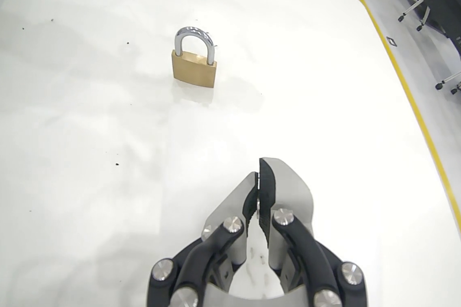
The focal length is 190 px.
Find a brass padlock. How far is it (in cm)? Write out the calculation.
Position in the image: (191, 68)
Opposite edges: (172, 53), (214, 58)
Apparent span = √((214 − 172)² + (58 − 53)²) = 42 px
True span ≈ 4.2 cm
Depth = focal length × true span ÷ apparent span = 190 × 4.2 ÷ 42 = 19.0 cm
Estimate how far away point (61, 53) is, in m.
0.187
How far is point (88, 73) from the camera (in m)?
0.189
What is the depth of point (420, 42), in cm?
218.1
